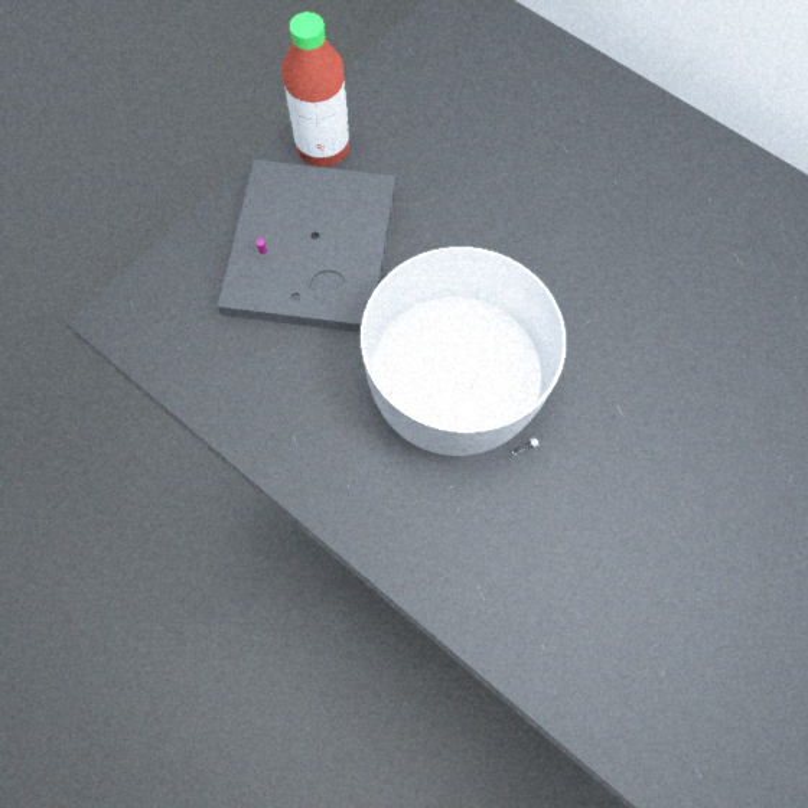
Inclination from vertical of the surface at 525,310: 5°
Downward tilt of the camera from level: 69°
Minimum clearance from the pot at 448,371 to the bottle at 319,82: 0.186 metres
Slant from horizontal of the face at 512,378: 0°
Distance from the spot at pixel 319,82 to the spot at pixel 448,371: 0.292 metres
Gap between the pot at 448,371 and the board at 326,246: 0.008 metres
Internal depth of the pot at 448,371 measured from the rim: 0.078 metres
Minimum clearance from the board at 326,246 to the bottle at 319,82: 0.014 metres
